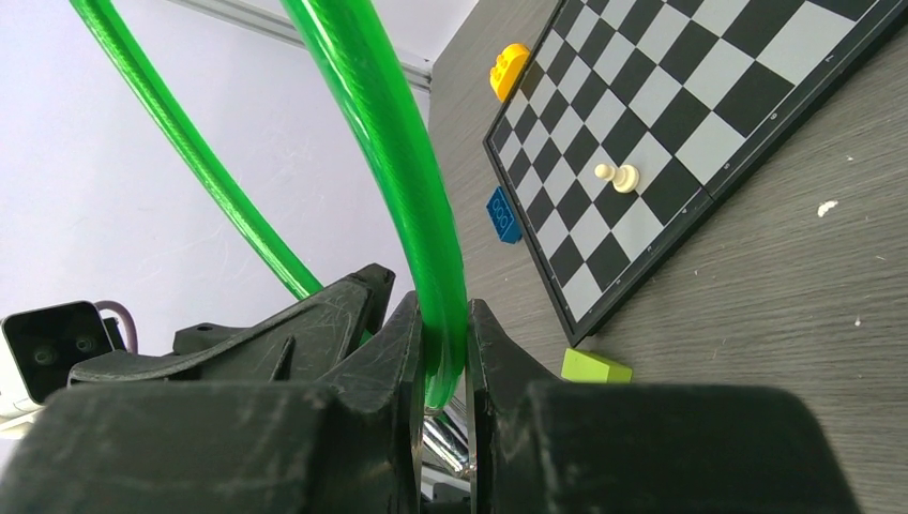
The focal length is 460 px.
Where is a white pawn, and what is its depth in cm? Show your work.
Location: (622, 176)
Edges: (599, 178), (638, 179)
Size in the image = √((638 − 599)² + (179 − 178)²) = 39 px
True size ≈ 2.9 cm
Distance from the camera = focal length × true size ÷ size in the image = 460 × 2.9 ÷ 39 = 34.2 cm
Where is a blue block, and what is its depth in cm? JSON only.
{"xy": [502, 216], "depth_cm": 51.2}
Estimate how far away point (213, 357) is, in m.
0.178
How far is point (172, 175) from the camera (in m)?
0.708
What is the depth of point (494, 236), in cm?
56.6
